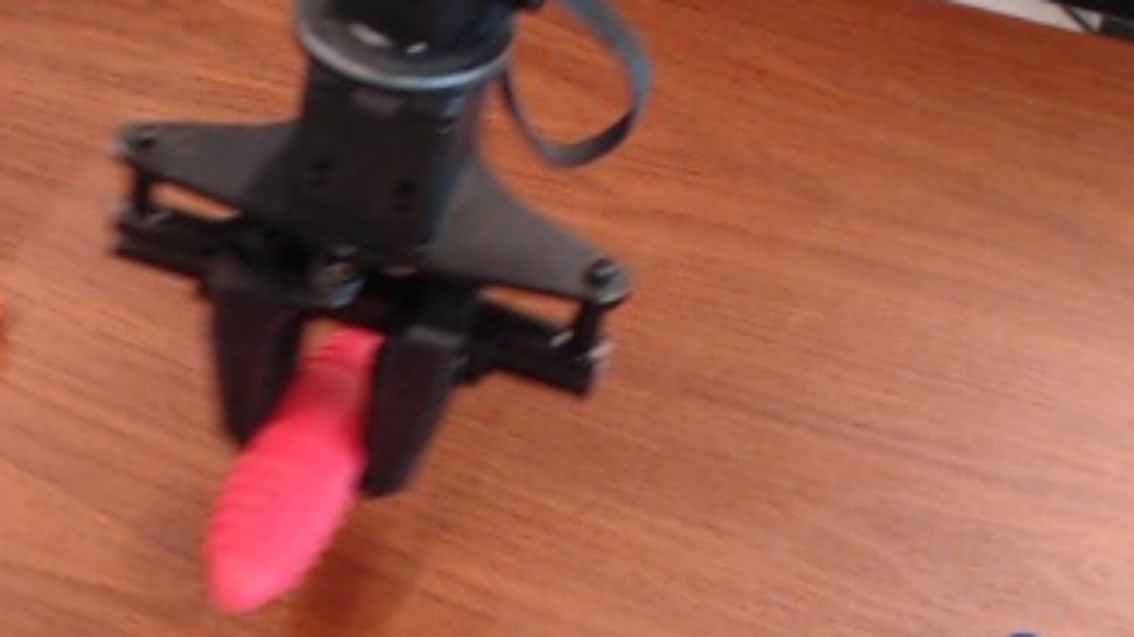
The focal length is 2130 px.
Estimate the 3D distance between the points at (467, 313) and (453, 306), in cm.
0.3
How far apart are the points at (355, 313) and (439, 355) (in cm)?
2.2
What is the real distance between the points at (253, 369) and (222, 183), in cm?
4.1
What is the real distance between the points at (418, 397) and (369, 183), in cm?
4.9
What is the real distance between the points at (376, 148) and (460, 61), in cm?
2.5
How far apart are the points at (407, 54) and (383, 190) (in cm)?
3.2
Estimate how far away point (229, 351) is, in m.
0.43
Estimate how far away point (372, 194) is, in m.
0.39
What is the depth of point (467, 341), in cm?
40.6
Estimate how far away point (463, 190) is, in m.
0.41
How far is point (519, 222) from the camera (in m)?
0.41
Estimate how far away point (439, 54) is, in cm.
36.2
